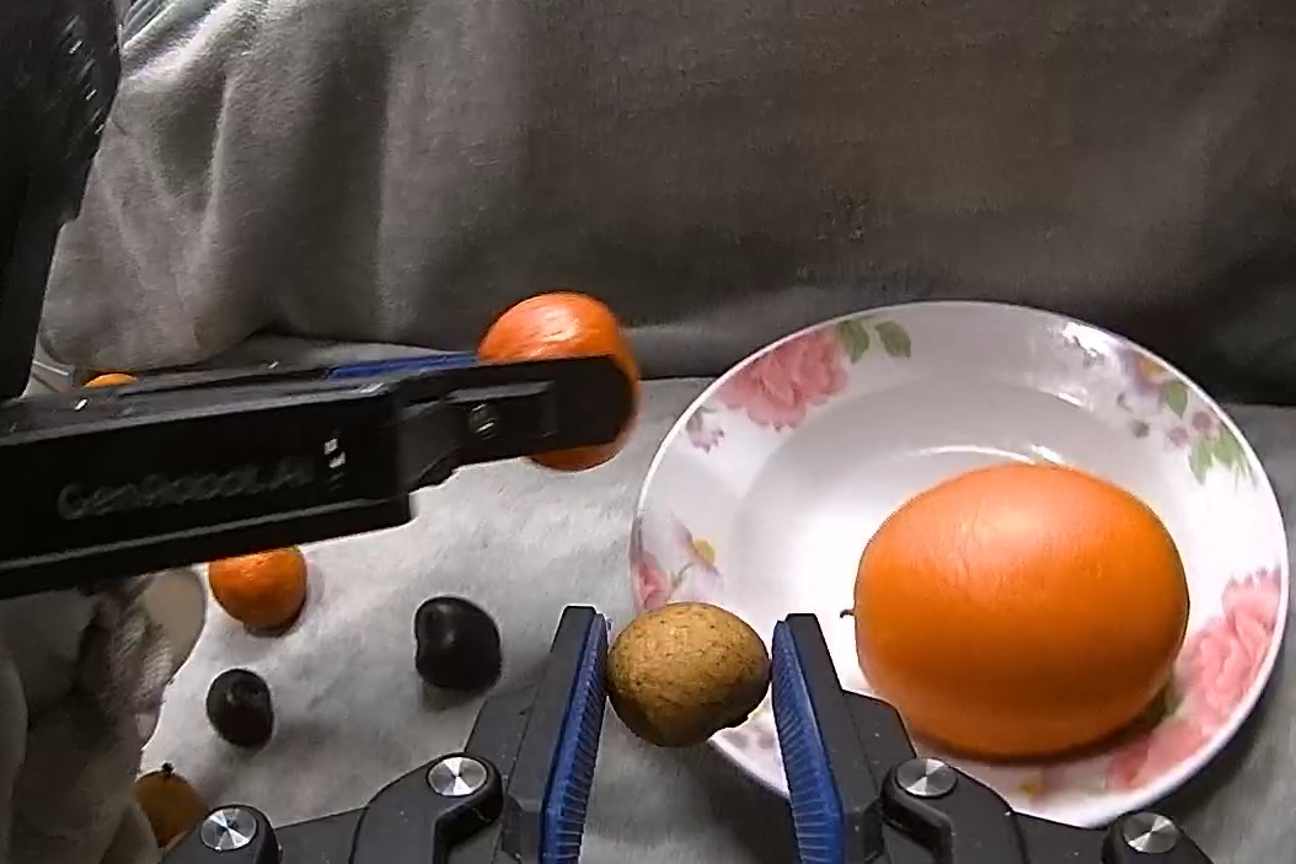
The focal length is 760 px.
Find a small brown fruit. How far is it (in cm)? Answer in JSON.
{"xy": [689, 671], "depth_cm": 11.0}
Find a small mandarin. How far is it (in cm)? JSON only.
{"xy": [258, 586], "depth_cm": 22.3}
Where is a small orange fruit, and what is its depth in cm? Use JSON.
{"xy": [172, 804], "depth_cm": 17.0}
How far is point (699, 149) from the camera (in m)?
0.24
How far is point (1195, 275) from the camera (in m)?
0.21
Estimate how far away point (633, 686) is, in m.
0.11
